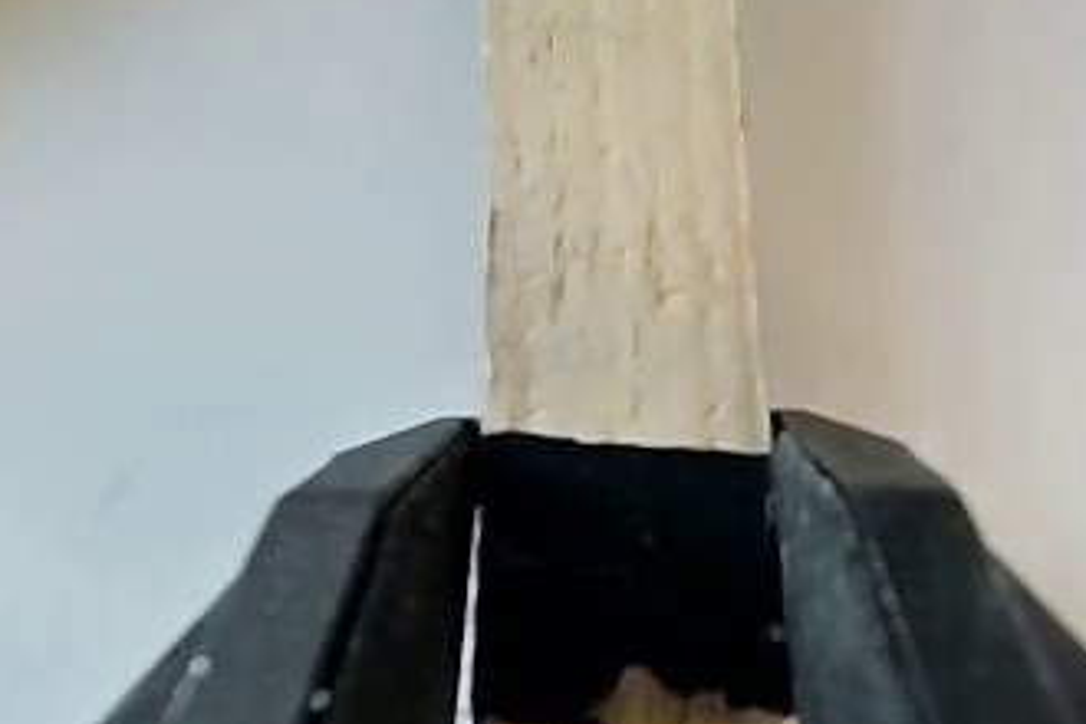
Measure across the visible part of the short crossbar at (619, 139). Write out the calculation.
Actual size ≈ 2.7 cm
Edges: (491, 139), (745, 139)
Apparent size = 745 − 491 = 254 px
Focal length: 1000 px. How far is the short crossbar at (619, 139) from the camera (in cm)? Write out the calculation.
Distance = focal length × actual size ÷ apparent size = 1000 × 2.7 ÷ 254 = 10.6 cm
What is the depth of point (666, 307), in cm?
10.1
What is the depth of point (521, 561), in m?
0.093
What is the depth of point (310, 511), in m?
0.075
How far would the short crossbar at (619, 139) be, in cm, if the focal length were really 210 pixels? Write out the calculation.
Distance = focal length × actual size ÷ apparent size = 210 × 2.7 ÷ 254 = 2.2 cm
